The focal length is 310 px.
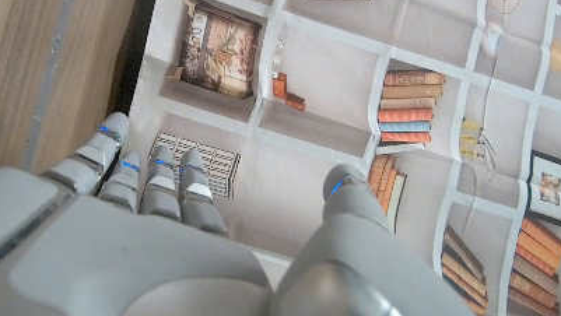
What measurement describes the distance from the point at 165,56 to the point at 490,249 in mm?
630

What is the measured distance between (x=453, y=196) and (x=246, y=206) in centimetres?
36.3

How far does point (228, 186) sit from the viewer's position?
0.47 m

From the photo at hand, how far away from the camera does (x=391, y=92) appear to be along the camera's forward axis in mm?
582

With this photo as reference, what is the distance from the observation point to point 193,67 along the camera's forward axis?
1.433 ft

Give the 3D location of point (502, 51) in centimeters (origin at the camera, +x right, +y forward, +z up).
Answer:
(38.1, 64.2, 17.9)

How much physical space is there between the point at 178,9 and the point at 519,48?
60.8 centimetres

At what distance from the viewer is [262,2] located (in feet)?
1.63

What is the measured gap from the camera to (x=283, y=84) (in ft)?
1.67

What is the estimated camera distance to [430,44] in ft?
1.96

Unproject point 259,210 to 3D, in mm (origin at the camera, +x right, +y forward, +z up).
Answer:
(-37, 495, -75)

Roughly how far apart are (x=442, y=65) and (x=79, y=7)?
1.908 feet

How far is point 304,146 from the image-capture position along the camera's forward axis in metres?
0.52

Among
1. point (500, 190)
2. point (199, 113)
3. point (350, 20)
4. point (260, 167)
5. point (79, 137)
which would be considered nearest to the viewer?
point (79, 137)

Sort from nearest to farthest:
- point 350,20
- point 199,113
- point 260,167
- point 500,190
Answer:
1. point 199,113
2. point 260,167
3. point 350,20
4. point 500,190

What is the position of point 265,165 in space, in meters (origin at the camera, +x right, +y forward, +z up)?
(-0.029, 0.497, -0.010)

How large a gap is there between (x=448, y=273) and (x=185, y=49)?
0.55m

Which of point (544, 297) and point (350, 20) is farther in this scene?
point (544, 297)

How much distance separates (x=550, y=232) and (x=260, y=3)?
637 millimetres

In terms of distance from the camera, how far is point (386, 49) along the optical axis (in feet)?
1.88

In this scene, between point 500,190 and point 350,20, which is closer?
point 350,20

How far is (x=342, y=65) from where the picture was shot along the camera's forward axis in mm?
550
